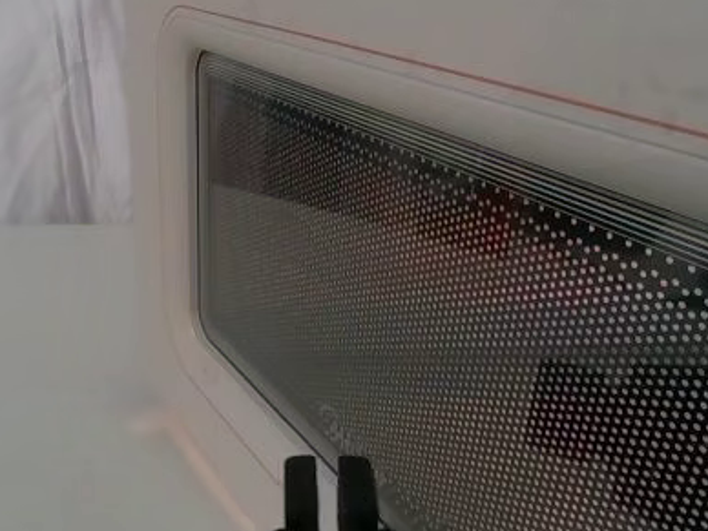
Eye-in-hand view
(1) Work out whether the spot at (x=99, y=495) or the spot at (x=329, y=0) is the more distant one.
Solution: The spot at (x=99, y=495)
(2) The spot at (x=81, y=287) is further than the spot at (x=150, y=382) by how much?
Solution: Roughly 96 mm
(3) Which one is deeper in the image, the spot at (x=416, y=183) or the spot at (x=229, y=137)?
Solution: The spot at (x=229, y=137)
(4) Under 300 mm from the camera, the spot at (x=33, y=121)? Yes or no?
Solution: No
(5) Let me check the distance from the spot at (x=81, y=287) to the spot at (x=150, y=382).
Solution: Roughly 135 mm
